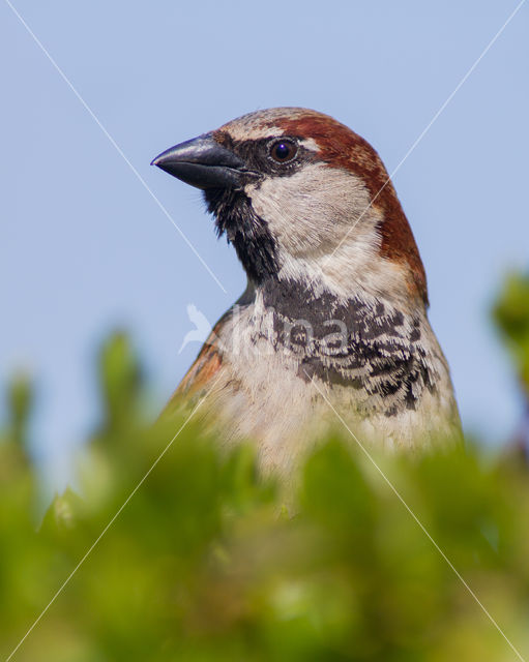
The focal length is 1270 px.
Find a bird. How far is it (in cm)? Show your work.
Position in the image: (314, 294)
Endpoints: (264, 111), (360, 443)
Size in pixels = √((360 - 264)² + (443 - 111)²) = 346 px
True size ≈ 5.1 cm
Distance from the camera = focal length × true size / size in pixels = 1270 × 5.1 / 346 = 18.7 cm
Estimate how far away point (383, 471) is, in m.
0.103
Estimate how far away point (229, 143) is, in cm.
20.0
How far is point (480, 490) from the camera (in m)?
0.100
